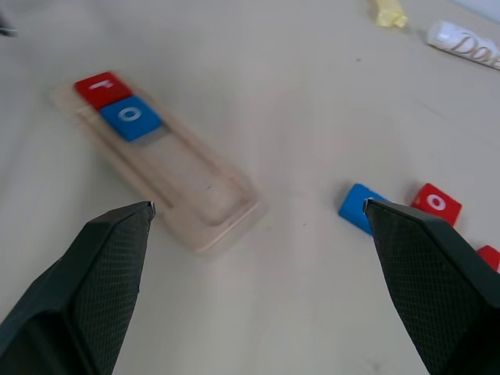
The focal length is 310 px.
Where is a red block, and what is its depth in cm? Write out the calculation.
Pixel: (431, 201)
Endpoints: (418, 193), (459, 212)
Apparent size = sqrt((459 - 418)**2 + (212 - 193)**2) = 45 px
True size ~ 3.3 cm
Distance from the camera = focal length * true size / apparent size = 310 * 3.3 / 45 = 22.7 cm
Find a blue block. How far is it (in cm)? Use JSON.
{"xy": [129, 116], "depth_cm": 23.4}
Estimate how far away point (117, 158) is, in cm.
21.8
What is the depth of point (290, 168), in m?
0.241
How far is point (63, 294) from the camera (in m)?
0.056
